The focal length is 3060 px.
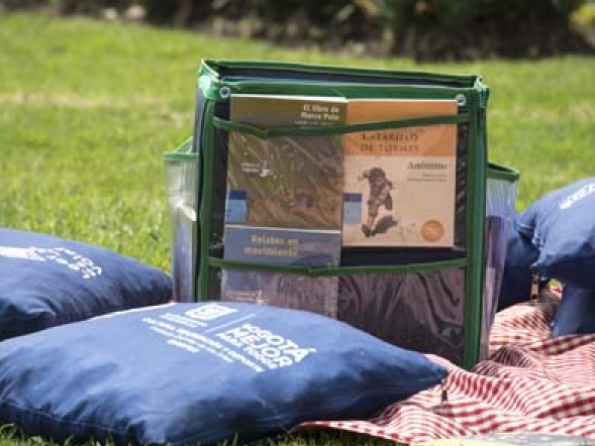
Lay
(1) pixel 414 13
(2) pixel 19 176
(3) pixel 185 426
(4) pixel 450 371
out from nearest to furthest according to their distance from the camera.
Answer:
(3) pixel 185 426 → (4) pixel 450 371 → (2) pixel 19 176 → (1) pixel 414 13

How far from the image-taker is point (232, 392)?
6.96 m

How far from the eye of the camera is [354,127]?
8638mm

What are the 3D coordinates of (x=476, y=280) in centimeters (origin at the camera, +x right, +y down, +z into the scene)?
(52, 16, 882)

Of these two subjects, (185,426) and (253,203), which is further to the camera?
(253,203)

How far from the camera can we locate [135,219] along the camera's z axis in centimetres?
1383

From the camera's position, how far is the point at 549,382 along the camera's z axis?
8072mm

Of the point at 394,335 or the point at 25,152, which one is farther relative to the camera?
the point at 25,152

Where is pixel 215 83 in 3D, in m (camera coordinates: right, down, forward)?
(-0.23, -0.40, 8.69)

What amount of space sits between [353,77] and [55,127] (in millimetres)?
10184

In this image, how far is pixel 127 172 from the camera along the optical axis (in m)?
16.4

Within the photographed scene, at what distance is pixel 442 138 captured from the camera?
873 centimetres

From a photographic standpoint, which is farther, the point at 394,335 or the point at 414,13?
the point at 414,13

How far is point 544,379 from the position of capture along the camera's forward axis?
8.25 metres

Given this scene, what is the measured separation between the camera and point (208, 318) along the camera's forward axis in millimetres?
7662

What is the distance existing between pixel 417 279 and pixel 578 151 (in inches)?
347

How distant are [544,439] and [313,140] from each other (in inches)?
71.2

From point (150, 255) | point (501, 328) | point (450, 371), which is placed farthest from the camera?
point (150, 255)

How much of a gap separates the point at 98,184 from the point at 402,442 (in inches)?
350

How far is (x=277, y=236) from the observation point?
28.5ft

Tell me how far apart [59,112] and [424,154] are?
11698mm

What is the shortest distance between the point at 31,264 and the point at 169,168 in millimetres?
509

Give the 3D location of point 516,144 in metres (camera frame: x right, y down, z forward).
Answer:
(1.28, -0.46, 17.85)
